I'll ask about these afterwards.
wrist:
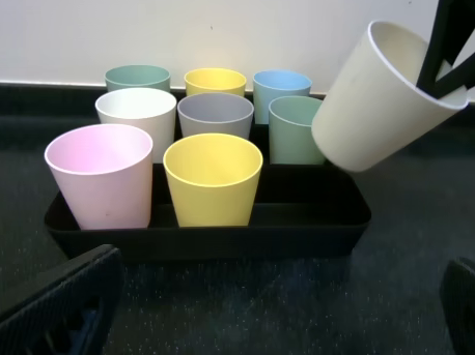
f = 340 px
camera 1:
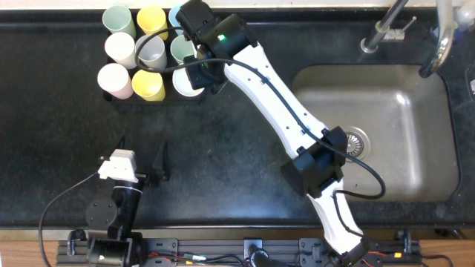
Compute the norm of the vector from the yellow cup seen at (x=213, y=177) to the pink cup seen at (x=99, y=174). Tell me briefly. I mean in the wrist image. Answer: 4.2 in
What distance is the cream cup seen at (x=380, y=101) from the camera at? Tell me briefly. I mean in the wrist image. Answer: Somewhere near 7.6 in.
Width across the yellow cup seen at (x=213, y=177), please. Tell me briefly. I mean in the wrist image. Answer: Roughly 2.7 in.
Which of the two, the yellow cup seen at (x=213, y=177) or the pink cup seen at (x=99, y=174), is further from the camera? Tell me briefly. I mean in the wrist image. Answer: Probably the yellow cup.
